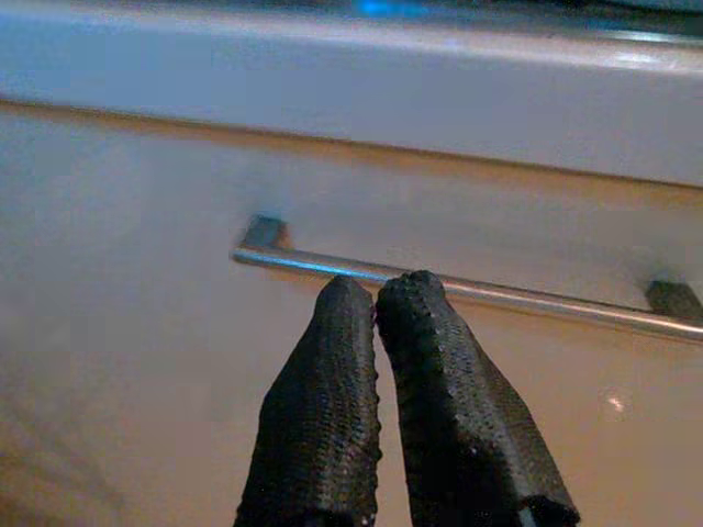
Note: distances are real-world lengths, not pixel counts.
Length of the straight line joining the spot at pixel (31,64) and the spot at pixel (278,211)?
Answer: about 107 millimetres
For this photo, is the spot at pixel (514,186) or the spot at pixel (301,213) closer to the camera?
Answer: the spot at pixel (514,186)
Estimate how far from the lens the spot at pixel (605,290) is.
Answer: about 173 millimetres
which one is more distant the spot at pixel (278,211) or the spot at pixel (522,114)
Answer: the spot at pixel (278,211)
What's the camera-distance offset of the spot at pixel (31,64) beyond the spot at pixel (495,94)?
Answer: about 33 millimetres
